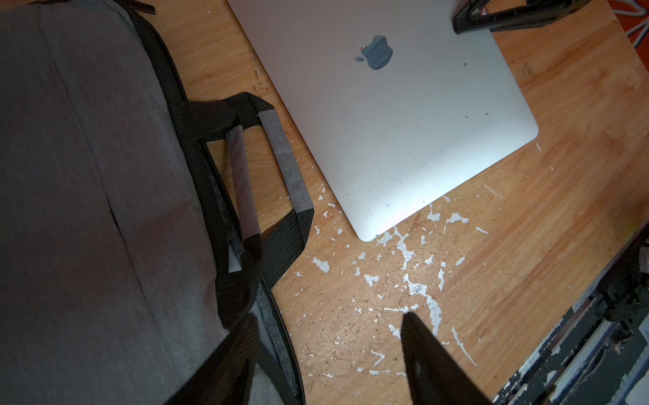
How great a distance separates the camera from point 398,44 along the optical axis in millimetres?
270

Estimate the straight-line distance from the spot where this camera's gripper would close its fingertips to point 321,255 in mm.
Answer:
138

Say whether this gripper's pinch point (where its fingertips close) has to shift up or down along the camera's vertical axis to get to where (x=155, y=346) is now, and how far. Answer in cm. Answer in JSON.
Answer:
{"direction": "down", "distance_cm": 5.0}

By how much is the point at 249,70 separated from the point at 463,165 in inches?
10.53

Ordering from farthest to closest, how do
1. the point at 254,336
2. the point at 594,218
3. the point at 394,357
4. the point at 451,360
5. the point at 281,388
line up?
the point at 594,218, the point at 394,357, the point at 281,388, the point at 254,336, the point at 451,360

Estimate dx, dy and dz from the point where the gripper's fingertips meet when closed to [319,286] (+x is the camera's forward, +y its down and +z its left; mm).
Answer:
(134, 35, 8)

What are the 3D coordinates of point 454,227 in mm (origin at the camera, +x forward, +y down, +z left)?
(271, 35, -151)

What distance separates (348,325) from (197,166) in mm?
200

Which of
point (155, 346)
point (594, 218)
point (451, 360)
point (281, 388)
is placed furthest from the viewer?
point (594, 218)

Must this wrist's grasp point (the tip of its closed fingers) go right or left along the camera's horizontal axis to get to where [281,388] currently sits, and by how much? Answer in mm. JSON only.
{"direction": "left", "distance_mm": 38}

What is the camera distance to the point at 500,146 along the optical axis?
295mm

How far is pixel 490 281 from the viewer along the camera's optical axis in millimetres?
274

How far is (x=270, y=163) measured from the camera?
9.20 inches

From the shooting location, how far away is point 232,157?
0.214 metres

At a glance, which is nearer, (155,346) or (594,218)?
(155,346)

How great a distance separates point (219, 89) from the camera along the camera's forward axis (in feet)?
0.756

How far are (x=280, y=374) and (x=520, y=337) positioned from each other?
285 millimetres

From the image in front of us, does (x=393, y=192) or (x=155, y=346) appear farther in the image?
(x=393, y=192)

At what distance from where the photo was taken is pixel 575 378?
28.5 centimetres

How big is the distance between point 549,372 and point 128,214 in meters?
0.474

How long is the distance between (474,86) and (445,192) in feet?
0.450

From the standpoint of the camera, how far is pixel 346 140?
0.820 ft

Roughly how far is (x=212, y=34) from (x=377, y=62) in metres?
0.181

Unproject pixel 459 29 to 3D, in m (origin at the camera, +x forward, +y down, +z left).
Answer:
(0.271, -0.187, -0.158)

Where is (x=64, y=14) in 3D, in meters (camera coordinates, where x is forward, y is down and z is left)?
(0.173, -0.130, 0.201)

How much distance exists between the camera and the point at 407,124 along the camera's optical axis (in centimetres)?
26.5

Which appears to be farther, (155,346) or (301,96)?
(301,96)
